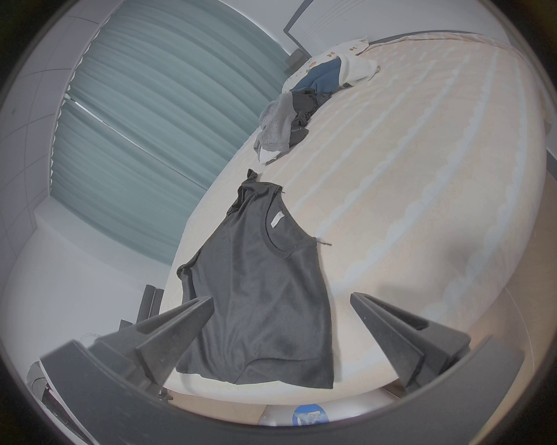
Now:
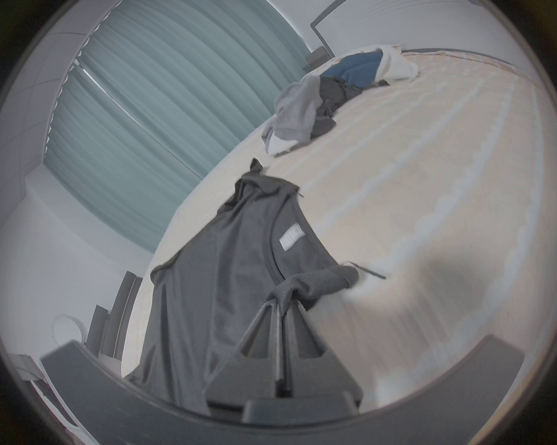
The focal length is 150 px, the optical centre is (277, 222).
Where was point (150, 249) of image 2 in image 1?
[166, 262]
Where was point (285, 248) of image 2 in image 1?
[273, 226]
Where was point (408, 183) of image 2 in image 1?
[345, 173]
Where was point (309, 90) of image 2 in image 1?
[283, 107]
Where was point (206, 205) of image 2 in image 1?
[216, 211]
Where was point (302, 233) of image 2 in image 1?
[283, 215]
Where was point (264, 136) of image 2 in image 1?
[255, 148]
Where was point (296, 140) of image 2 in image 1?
[279, 150]
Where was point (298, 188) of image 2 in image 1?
[281, 187]
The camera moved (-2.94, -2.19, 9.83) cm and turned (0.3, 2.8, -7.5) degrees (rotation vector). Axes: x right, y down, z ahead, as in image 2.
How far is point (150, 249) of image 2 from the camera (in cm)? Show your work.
Match in image 1: (166, 262)
Lens distortion: too large to triangulate
Estimated depth ≈ 195.9 cm
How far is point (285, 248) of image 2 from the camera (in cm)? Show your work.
Match in image 1: (273, 226)
Lens distortion: small
Without the rotation = (273, 226) rotated by (-0.3, -2.8, 7.5) degrees = (265, 226)
Parallax in y = 226 - 248 = -22 px
Pixels from centre = 226 - 222 = 4 px
Depth = (focal length · move down - pixels from centre · move ahead) / parallax = (150 · (-2.19) - 4 · 9.83) / (-22) = (-328.5 - 39.32) / (-22) = -367.82 / (-22) = 16.7 cm
